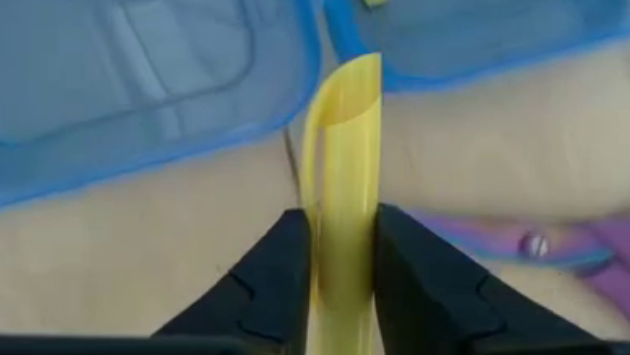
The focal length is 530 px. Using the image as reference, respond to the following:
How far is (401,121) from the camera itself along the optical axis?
0.654 feet

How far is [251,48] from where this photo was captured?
18.9cm

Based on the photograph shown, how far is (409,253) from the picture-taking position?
0.085 meters

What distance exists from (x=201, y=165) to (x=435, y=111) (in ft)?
0.294

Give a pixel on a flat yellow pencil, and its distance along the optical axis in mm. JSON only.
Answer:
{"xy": [344, 186], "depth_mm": 99}

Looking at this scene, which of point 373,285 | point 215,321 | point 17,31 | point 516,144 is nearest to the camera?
point 215,321

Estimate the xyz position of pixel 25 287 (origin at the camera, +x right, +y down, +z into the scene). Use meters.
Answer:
(-0.099, 0.038, 0.174)

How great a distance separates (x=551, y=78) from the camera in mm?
211

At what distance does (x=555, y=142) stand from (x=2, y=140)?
0.204m

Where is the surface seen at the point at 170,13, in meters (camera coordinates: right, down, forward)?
(-0.053, -0.059, 0.184)

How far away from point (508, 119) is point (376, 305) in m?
0.136

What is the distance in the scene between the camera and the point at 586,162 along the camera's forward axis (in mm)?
213

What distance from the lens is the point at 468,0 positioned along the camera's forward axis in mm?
204

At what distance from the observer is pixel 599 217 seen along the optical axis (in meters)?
0.213

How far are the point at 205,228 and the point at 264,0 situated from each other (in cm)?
8.6

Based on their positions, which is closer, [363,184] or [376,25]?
[363,184]

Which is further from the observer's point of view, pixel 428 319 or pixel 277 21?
pixel 277 21

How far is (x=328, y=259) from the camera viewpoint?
0.328 feet
